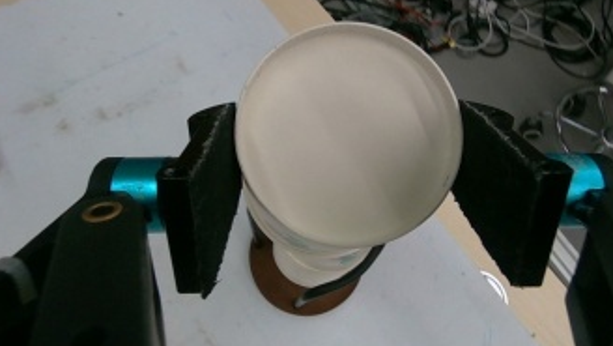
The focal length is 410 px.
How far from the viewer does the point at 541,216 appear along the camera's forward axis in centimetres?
7.7

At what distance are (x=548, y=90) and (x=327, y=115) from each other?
1.44m

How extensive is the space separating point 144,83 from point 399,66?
0.40m

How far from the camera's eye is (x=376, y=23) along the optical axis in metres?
1.30

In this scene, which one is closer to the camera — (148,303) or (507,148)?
(148,303)

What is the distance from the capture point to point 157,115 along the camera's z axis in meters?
0.43

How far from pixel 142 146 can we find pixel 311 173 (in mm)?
358

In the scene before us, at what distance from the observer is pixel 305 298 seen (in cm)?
26.4

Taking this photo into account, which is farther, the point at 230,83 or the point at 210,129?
the point at 230,83

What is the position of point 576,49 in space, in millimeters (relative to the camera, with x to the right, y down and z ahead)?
(899, -411, 1311)

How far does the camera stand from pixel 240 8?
1.600 ft

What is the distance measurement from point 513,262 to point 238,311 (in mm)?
319

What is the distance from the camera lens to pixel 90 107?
0.42 metres

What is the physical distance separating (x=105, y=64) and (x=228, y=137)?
416mm

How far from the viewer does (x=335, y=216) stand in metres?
0.10

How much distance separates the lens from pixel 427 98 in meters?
0.10

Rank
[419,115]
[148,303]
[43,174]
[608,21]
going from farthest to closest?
[608,21]
[43,174]
[419,115]
[148,303]

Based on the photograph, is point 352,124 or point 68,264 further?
point 352,124

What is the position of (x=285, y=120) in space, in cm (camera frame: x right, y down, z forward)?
(-0.5, -1.3, 10.0)

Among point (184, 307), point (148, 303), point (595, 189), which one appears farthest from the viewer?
point (184, 307)

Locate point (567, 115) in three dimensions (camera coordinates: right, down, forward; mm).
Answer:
(791, -176, 1206)

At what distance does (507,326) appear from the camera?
383 millimetres

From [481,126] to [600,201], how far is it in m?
0.03
